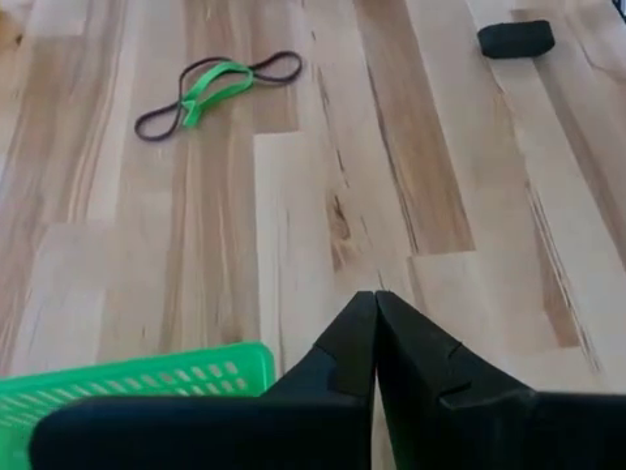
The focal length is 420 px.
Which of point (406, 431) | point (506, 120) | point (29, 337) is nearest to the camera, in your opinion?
point (406, 431)

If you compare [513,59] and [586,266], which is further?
[513,59]

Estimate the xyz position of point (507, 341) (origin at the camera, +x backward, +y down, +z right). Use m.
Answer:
(-0.227, 0.059, 0.108)

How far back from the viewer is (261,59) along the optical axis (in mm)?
328

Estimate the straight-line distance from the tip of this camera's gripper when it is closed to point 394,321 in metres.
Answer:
0.024

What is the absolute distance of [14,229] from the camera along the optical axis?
268 millimetres

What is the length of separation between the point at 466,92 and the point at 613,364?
0.673 feet

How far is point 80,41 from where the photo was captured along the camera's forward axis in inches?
13.43

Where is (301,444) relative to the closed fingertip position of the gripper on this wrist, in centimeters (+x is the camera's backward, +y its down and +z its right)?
(7.3, -0.2, -1.8)

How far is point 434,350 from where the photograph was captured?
0.071 m

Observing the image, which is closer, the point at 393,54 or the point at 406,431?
the point at 406,431

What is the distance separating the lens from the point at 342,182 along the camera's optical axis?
0.277 metres

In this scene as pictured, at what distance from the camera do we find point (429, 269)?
0.247 m

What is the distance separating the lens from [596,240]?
9.90 inches

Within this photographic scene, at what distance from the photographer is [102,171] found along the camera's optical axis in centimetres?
28.5

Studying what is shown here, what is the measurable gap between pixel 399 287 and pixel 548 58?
0.763 feet

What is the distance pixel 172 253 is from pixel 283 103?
0.133 meters

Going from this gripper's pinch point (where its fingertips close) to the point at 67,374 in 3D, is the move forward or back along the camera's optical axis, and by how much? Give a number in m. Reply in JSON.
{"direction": "forward", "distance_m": 0.064}

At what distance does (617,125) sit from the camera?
0.955 feet

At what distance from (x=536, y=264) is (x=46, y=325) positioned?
0.932 ft

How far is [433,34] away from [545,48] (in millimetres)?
87

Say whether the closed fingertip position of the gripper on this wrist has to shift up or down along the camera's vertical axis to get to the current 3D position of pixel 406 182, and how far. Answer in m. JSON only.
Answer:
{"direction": "up", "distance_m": 0.055}

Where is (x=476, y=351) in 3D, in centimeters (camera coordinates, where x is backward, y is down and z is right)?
(-22.5, 6.4, 9.0)

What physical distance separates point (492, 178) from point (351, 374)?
0.247m

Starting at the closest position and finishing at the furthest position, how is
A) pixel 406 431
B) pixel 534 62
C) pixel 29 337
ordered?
1. pixel 406 431
2. pixel 29 337
3. pixel 534 62

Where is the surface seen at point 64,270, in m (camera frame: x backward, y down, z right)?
(-0.255, 0.021, -0.145)
